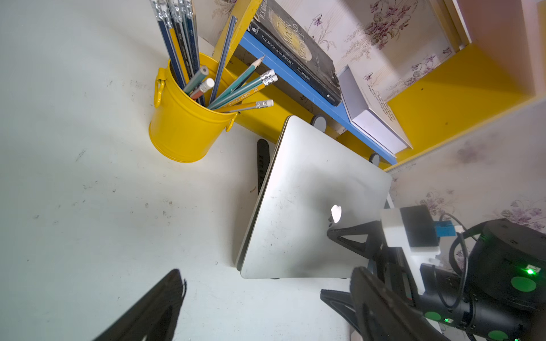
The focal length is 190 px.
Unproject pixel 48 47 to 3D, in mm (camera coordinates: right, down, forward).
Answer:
(-288, -147, 248)

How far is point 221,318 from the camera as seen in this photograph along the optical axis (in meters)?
0.235

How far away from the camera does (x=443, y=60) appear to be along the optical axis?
559 millimetres

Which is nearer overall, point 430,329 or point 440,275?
point 430,329

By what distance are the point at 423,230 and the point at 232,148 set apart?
30.2 cm

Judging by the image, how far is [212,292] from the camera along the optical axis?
24.1 cm

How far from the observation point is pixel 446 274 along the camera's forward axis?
0.229 meters

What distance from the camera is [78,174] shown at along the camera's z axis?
0.211m

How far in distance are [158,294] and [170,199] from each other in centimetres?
20.4

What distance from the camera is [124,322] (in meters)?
0.062

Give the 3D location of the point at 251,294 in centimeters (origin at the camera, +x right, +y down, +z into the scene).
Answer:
(-2.6, 16.7, 27.0)

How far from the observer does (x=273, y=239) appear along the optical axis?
0.852 feet

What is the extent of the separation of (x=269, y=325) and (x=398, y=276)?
0.180 meters

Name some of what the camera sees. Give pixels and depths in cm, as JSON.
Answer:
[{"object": "black stand", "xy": [262, 160], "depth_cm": 39.7}, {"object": "apple logo", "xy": [335, 212], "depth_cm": 31.7}, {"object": "laptop lid", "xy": [295, 207], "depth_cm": 27.0}]

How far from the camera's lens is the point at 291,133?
0.245m

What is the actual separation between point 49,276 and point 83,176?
0.094m

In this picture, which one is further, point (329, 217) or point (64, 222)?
point (329, 217)
